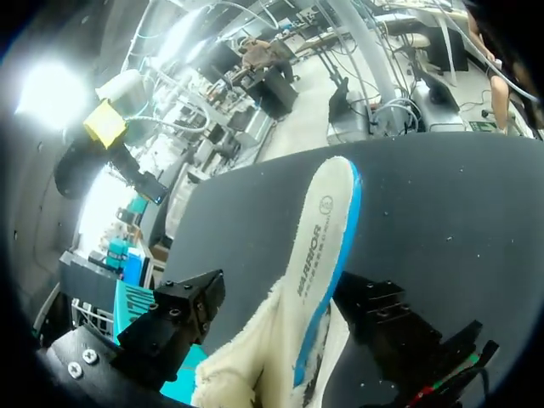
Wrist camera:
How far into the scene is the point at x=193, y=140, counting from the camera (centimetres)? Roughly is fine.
326

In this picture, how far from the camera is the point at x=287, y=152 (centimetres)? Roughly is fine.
159

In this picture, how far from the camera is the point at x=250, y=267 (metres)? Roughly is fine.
0.25

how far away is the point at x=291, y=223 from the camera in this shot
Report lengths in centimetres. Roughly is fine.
24

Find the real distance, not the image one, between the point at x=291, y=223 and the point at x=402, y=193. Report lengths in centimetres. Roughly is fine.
14

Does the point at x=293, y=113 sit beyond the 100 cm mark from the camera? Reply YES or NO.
YES.

